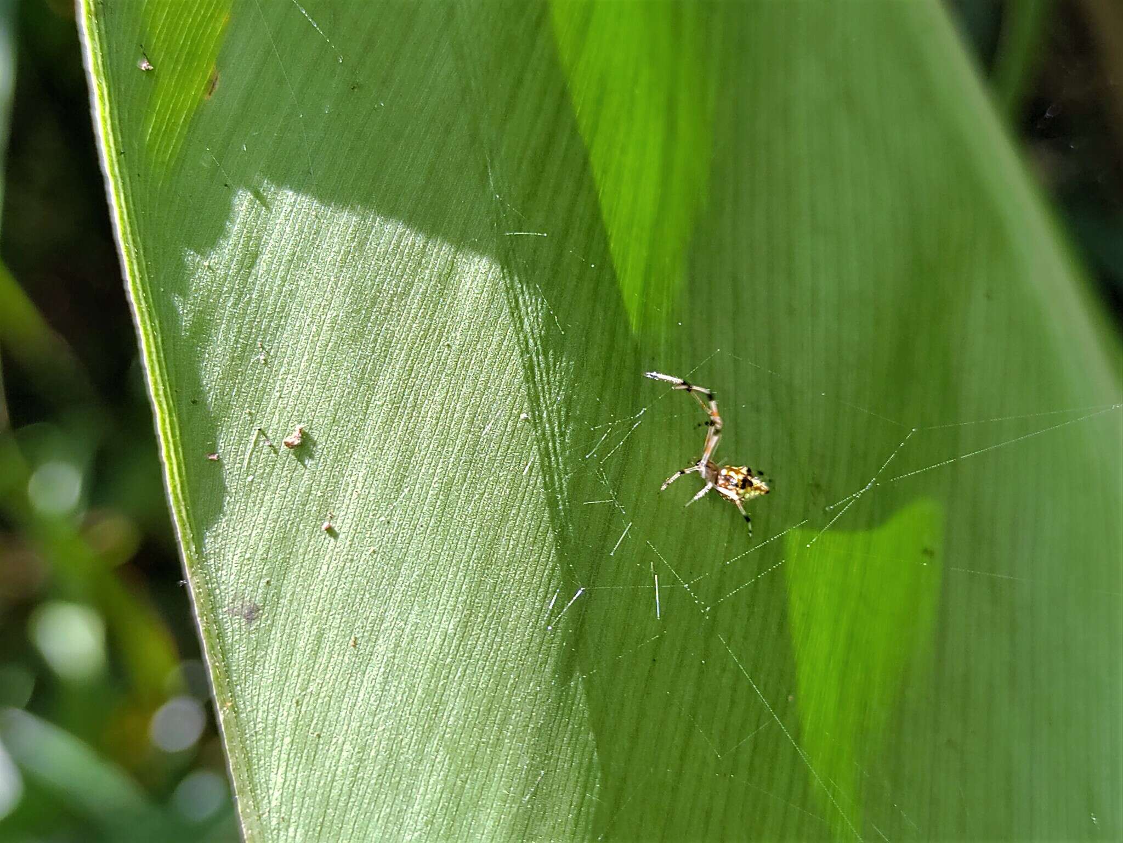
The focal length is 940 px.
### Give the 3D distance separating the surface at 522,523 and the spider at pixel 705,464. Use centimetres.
~1.3 centimetres.

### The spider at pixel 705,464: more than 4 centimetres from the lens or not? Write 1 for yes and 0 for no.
1

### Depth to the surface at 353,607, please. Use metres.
~0.058 metres.

